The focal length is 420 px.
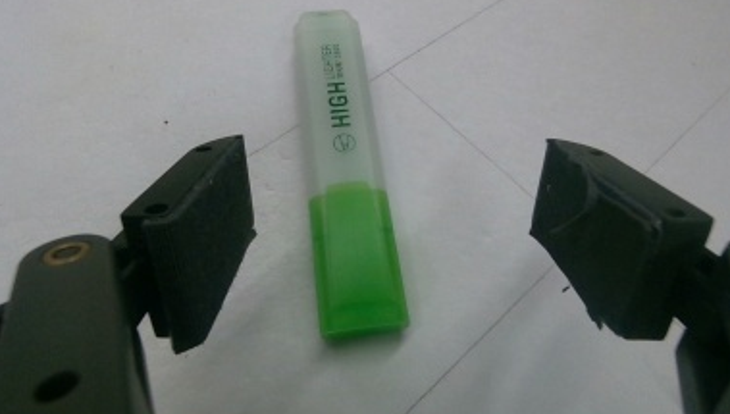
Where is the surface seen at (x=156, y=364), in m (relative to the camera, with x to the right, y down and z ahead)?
(-0.057, 0.043, 0.114)

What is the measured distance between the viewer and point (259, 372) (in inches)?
4.49

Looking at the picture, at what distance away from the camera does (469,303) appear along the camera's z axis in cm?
12.4

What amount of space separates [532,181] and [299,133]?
0.271 ft

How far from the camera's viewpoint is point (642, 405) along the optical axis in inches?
4.42

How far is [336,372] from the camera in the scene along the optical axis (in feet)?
0.376

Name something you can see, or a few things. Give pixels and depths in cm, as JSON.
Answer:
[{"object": "green highlighter", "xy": [353, 224], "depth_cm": 12.1}]

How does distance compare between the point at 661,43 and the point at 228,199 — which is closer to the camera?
the point at 228,199

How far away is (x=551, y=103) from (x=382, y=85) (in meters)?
0.065

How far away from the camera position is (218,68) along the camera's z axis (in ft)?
0.530

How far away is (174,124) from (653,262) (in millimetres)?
147

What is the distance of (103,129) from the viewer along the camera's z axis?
0.484 feet

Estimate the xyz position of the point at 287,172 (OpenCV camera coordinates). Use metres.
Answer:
(-0.026, -0.012, 0.142)

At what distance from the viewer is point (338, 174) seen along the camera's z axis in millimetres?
128

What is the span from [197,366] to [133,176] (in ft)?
0.222

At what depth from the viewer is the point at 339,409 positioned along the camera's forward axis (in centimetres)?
11.0

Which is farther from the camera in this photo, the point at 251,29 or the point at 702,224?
the point at 251,29
